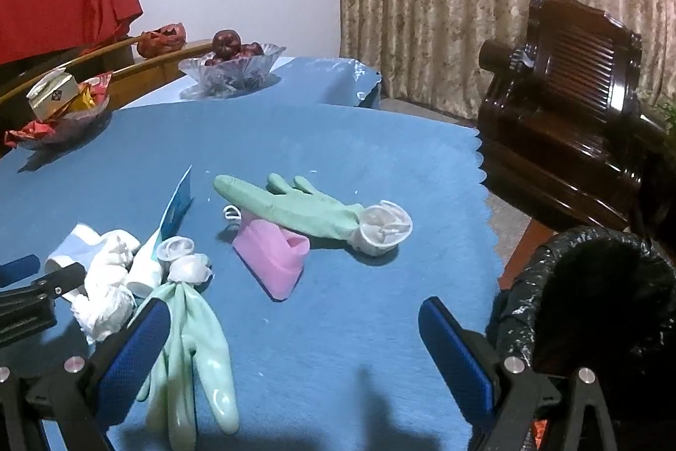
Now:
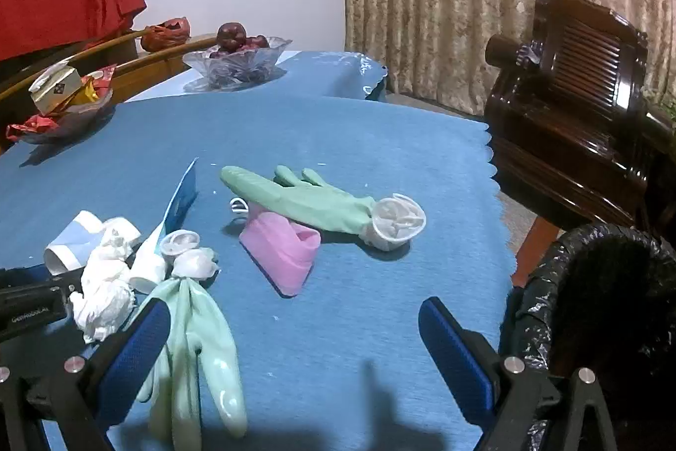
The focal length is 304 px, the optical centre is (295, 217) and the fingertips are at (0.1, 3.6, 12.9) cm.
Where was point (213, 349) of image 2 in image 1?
[206, 350]
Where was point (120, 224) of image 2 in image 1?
[119, 234]
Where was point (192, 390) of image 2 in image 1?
[187, 390]
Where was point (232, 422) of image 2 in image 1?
[225, 419]
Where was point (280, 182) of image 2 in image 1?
[272, 190]
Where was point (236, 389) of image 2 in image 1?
[229, 388]
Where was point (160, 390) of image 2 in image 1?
[157, 390]
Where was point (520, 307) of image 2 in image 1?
[504, 310]
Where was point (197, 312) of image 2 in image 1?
[191, 315]
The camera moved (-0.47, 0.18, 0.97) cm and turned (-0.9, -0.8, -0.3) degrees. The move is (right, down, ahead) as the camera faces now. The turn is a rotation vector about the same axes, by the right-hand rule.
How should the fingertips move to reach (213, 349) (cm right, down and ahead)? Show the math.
Same point in image 1: (206, 350)
Lens distortion: too large to triangulate
Estimated depth ≈ 15.5 cm
Right of the camera ≈ -4.6 cm
Down from the camera ≈ 7.4 cm
Offset = (right, down, depth) - fingertips = (-4.6, 7.4, 15.5) - (0.1, 3.6, 12.9) = (-4.7, 3.8, 2.6) cm
Between the fingers? no
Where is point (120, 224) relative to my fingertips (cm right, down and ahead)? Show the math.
Same point in image 1: (119, 234)
Lens distortion: too large to triangulate
Estimated depth ≈ 23.1 cm
Right of the camera ≈ -15.1 cm
Down from the camera ≈ 0.6 cm
Offset = (right, down, depth) - fingertips = (-15.1, 0.6, 23.1) - (0.1, 3.6, 12.9) = (-15.2, -3.0, 10.2) cm
Between the fingers? no
